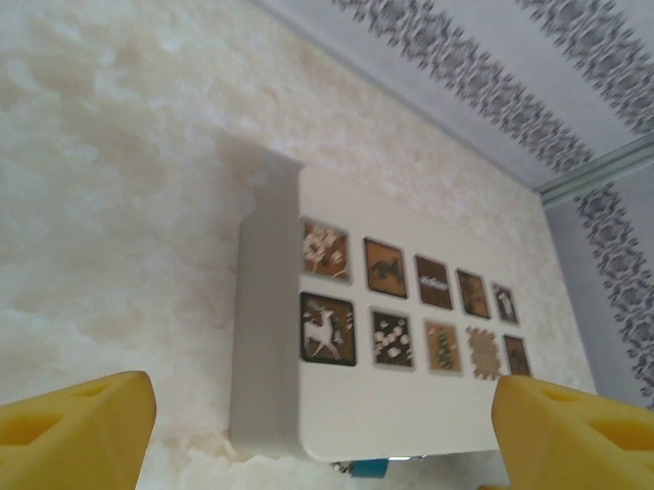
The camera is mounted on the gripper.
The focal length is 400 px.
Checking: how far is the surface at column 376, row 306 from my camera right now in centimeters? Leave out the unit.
25.6

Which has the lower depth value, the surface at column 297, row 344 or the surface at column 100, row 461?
surface at column 100, row 461

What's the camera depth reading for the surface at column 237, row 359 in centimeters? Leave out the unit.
26.8

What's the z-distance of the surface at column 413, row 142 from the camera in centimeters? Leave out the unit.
54.3

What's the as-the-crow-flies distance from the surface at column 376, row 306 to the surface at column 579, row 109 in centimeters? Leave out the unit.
59.7

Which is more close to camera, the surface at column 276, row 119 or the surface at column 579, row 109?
surface at column 276, row 119

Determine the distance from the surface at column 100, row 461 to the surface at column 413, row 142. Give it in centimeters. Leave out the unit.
53.1

